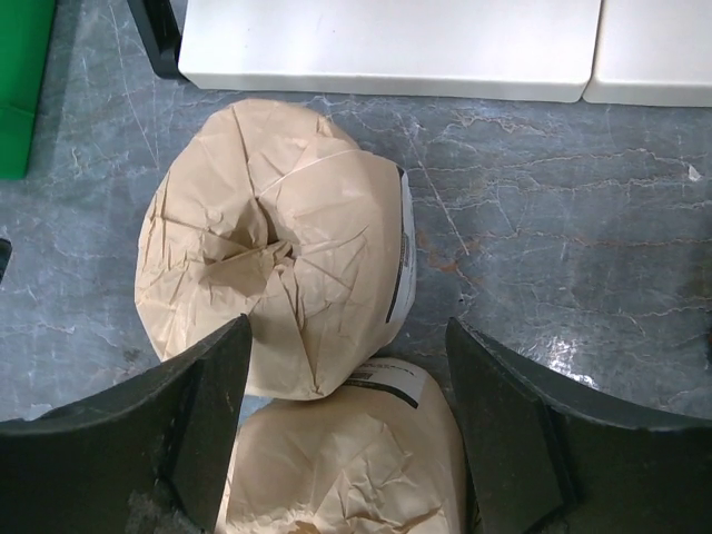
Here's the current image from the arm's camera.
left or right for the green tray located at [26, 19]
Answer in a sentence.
From the hand's current position, the green tray located at [26, 19] is to the left.

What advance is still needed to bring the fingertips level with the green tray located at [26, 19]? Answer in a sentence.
Projected onto the approach axis, the distance from the fingertips to the green tray located at [26, 19] comes to 249 millimetres.

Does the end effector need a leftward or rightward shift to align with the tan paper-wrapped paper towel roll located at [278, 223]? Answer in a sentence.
To grasp the tan paper-wrapped paper towel roll located at [278, 223], the jaws have to slide left.

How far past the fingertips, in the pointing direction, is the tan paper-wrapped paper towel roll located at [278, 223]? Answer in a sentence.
The fingertips would draw even with the tan paper-wrapped paper towel roll located at [278, 223] after a forward move of 33 millimetres.

